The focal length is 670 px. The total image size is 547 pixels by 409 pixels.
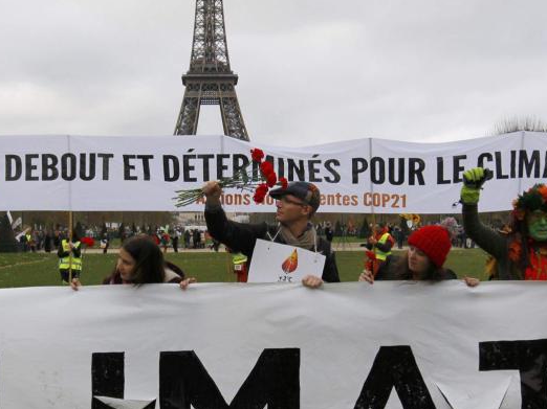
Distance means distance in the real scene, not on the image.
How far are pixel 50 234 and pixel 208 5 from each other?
127ft

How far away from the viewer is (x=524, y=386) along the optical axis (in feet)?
12.8

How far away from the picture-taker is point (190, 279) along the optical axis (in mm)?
3886

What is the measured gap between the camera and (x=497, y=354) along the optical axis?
12.9ft

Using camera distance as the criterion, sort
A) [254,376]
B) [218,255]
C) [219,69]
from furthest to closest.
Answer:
[219,69] > [218,255] > [254,376]

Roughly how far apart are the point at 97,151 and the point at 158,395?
4638 mm

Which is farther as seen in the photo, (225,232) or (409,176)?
(409,176)

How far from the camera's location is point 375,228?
34.1ft

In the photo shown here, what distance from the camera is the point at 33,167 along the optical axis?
7.68 metres

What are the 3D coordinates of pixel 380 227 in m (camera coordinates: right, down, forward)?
(1.90, 0.41, 11.98)

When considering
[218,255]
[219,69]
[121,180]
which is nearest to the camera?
[121,180]

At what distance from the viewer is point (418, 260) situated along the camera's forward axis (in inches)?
154

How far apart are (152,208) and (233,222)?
3611 mm

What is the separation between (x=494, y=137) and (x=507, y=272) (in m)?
3.83

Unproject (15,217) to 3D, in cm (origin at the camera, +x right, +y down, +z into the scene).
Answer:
(-2263, 110, 5810)

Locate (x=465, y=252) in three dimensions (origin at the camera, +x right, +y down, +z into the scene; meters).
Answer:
(11.04, 2.79, 38.87)

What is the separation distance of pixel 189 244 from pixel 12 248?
46.9 ft

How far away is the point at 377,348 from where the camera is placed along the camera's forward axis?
385 centimetres

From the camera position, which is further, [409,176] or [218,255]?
[218,255]

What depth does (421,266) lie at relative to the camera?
3.92 m

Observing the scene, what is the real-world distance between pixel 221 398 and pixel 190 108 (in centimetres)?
6984

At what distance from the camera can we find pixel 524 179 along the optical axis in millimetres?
7724

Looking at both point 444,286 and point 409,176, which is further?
point 409,176
